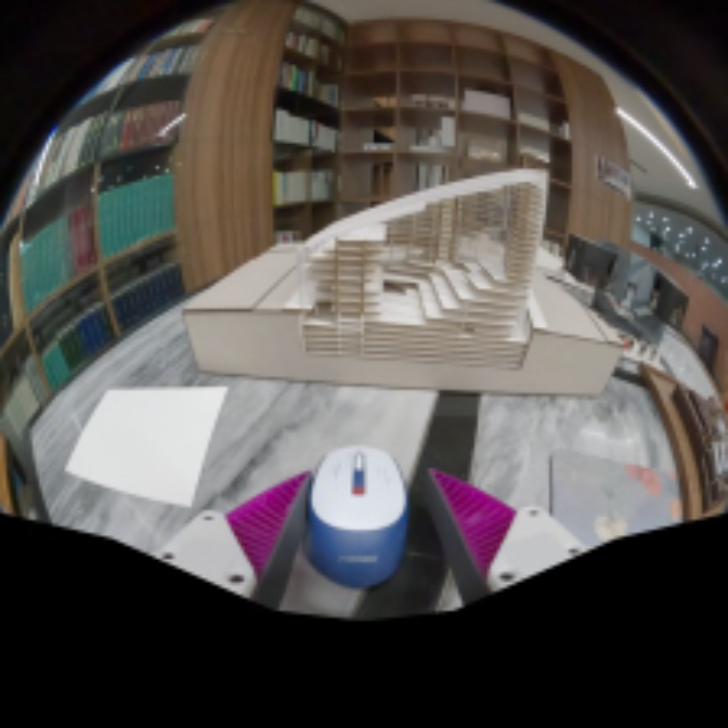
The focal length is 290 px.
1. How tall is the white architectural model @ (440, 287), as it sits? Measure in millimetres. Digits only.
221
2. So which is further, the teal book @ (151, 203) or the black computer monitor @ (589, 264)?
teal book
